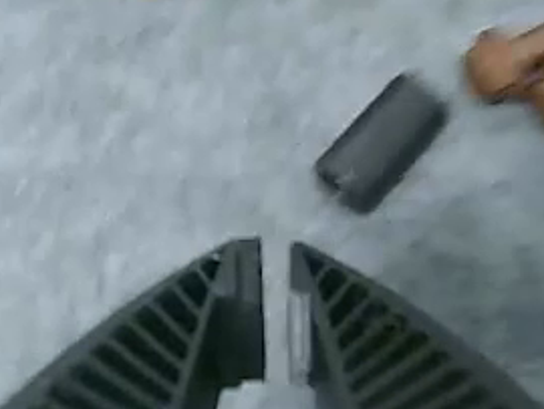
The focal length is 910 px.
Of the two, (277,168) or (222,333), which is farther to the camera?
(277,168)

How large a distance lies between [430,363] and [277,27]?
0.179 meters

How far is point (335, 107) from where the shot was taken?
0.809 ft

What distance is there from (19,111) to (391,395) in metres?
0.195

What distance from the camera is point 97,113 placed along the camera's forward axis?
260 mm

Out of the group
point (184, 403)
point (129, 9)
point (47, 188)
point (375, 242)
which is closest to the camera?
point (184, 403)

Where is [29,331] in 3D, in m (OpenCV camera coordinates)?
(-0.059, 0.031, 0.230)

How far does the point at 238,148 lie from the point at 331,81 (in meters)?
0.032

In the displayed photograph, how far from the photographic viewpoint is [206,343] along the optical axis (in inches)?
4.33

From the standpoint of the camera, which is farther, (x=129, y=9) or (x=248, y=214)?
(x=129, y=9)

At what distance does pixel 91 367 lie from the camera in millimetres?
101

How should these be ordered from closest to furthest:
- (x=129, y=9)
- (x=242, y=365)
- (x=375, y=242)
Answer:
(x=242, y=365) → (x=375, y=242) → (x=129, y=9)

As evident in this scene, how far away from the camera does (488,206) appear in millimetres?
224

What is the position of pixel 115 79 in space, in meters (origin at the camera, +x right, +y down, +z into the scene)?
(-0.046, -0.036, 0.265)

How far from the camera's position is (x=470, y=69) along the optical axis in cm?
23.2

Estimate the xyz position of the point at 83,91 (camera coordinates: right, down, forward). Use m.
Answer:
(-0.055, -0.033, 0.265)

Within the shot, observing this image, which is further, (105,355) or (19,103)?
(19,103)

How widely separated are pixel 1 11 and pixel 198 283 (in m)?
0.196

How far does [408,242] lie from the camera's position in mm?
223

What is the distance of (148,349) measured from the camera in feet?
0.353

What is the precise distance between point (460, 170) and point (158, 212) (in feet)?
0.260

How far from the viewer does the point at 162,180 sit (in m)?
0.245
